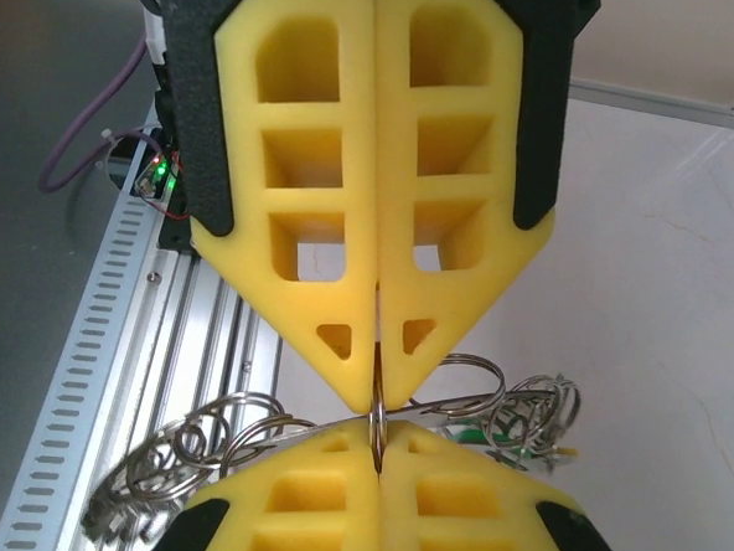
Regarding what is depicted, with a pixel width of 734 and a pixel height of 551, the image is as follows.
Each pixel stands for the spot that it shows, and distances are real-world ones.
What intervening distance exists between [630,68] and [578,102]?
162 mm

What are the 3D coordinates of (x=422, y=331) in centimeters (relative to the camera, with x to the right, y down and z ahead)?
(0.9, 0.9, 7.6)

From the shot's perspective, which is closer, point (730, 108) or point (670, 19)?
point (670, 19)

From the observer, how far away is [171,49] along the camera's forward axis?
6.1cm

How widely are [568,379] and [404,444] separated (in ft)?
1.387

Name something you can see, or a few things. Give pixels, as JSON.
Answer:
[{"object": "keyring", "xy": [526, 417]}]

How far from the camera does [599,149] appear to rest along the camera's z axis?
1.999 ft

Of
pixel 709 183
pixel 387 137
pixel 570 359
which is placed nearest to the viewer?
pixel 387 137

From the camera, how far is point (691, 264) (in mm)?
546

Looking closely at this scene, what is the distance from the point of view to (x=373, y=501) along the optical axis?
0.064 meters

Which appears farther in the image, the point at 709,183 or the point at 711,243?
the point at 709,183

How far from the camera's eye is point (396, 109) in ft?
0.210

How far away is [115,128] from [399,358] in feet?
1.732

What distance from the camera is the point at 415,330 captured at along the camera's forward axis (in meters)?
0.076

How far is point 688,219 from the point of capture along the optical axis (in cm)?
58.0

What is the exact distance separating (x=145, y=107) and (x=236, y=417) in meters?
0.347

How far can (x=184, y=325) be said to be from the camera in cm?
42.1

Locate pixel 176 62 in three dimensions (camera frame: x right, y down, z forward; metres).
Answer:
(-0.024, -0.027, 0.061)
